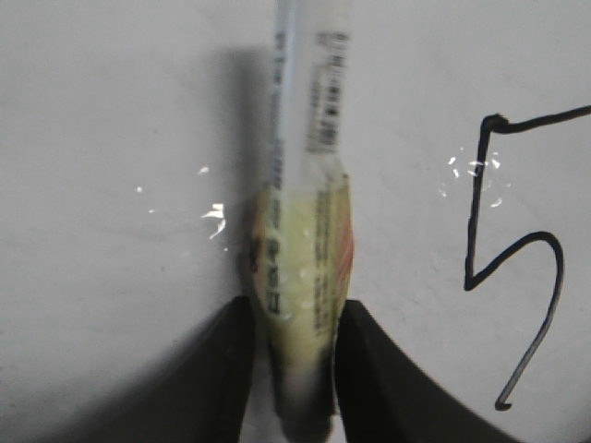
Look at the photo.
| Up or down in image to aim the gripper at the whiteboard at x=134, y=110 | up |
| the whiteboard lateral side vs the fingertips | left |
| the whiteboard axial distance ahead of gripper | 19 millimeters |
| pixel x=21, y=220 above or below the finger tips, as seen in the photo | above |
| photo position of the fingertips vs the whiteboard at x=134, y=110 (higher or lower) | lower |
